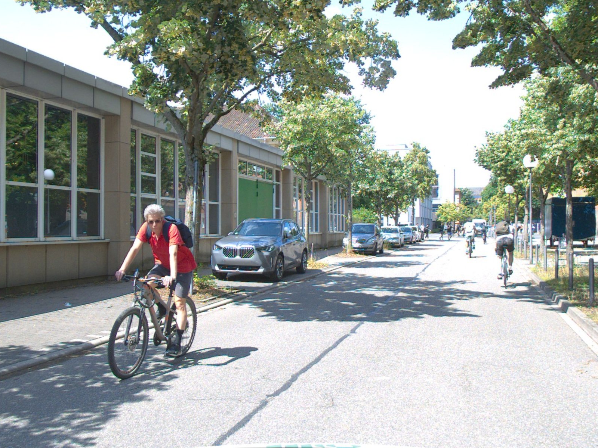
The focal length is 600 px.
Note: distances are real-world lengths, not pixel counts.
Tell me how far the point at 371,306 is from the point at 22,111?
31.0 feet

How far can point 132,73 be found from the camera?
10.4 m

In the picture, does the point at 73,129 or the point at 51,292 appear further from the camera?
the point at 73,129

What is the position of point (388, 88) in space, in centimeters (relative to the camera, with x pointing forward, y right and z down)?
(1241, 184, -265)

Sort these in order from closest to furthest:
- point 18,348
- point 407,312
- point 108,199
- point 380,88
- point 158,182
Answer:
point 18,348 < point 407,312 < point 380,88 < point 108,199 < point 158,182

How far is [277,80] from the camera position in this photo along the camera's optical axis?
14769 mm

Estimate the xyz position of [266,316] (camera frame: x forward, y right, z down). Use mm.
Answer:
(10366, -563, 1513)

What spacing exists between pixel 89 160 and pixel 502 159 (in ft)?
88.2

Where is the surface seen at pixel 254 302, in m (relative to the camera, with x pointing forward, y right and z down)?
(12.15, -0.89, 1.51)

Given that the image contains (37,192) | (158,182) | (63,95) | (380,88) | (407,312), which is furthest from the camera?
(158,182)

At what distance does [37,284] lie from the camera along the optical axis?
42.9ft

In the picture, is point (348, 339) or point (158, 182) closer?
point (348, 339)

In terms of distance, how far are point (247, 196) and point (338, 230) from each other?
18005mm

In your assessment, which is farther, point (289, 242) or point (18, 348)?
point (289, 242)

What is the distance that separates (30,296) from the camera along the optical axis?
12.3 meters

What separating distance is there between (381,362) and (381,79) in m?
6.97

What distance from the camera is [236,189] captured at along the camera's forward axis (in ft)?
76.7

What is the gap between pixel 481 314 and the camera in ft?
34.9

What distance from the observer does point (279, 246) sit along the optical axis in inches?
650

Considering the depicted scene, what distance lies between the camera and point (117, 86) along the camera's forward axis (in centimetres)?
1528

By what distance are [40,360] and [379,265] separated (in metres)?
17.7

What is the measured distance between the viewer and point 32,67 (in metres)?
12.4

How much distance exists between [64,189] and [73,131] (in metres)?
1.38
